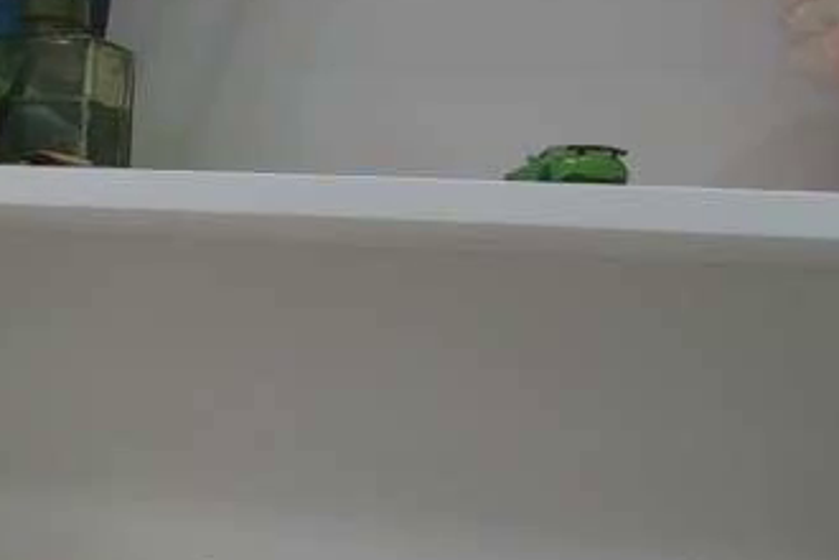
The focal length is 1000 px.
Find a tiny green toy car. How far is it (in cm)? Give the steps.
Location: (568, 164)
Opposite edges: (528, 162), (627, 166)
Apparent size = √((627 - 528)² + (166 - 162)²) = 99 px
Actual size ≈ 4.5 cm
Distance = focal length × actual size / apparent size = 1000 × 4.5 / 99 = 45.5 cm
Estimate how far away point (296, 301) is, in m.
0.681
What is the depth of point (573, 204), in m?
0.406
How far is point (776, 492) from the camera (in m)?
0.620
